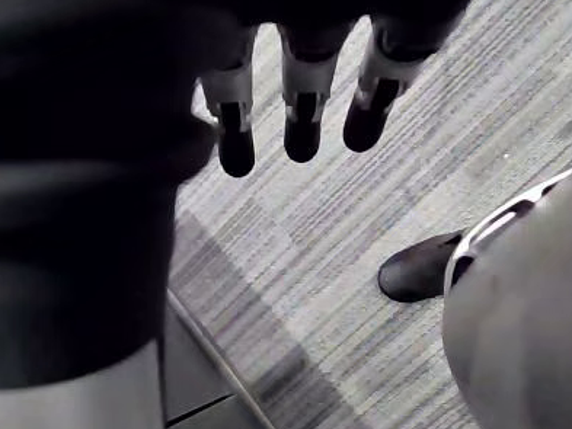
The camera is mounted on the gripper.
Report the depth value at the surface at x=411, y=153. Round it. 24 inches.
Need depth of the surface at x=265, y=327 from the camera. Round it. 24 inches.
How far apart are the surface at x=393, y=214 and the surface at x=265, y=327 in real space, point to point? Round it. 9 inches.
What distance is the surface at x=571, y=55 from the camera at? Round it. 23 inches.
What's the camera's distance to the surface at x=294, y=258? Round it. 25 inches.
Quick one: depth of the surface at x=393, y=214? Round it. 24 inches.
